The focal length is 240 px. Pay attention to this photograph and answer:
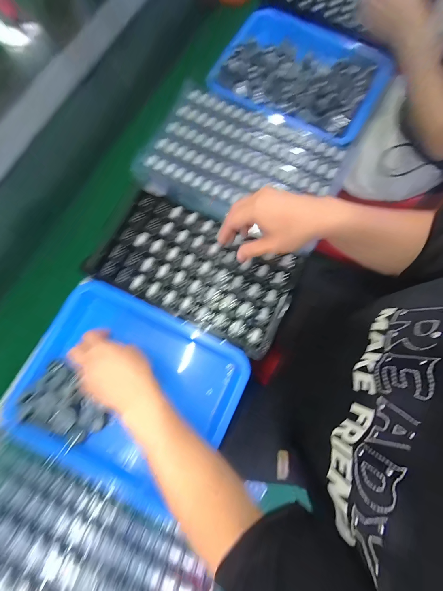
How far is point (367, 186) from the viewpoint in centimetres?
74.2

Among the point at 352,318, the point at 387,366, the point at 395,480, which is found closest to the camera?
the point at 395,480

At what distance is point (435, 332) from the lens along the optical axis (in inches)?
9.62

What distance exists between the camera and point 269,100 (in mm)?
496

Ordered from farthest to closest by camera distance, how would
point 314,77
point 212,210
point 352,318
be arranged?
point 314,77
point 212,210
point 352,318

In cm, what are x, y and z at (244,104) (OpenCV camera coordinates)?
(4.7, -39.1, 50.2)

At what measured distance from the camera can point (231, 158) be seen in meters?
0.47

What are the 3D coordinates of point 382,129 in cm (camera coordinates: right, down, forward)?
(41.4, -42.7, 63.1)

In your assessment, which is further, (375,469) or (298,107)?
(298,107)

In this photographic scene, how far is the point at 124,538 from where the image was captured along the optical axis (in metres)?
0.31

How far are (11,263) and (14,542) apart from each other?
0.62 meters

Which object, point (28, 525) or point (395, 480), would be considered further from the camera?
point (28, 525)

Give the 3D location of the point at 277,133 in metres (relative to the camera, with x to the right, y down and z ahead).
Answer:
(0.111, -0.318, 0.481)

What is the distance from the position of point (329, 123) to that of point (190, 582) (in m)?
0.78

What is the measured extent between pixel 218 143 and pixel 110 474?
0.60m

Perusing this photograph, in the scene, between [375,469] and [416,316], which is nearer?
[375,469]

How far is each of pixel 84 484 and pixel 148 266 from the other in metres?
0.34

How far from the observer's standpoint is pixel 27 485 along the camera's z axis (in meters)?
0.32

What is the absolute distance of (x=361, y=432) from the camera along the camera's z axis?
273 millimetres

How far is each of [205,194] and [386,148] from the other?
54.4cm

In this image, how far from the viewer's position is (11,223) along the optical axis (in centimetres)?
64.4

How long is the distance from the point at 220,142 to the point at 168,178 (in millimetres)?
126

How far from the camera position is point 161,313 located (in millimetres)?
416
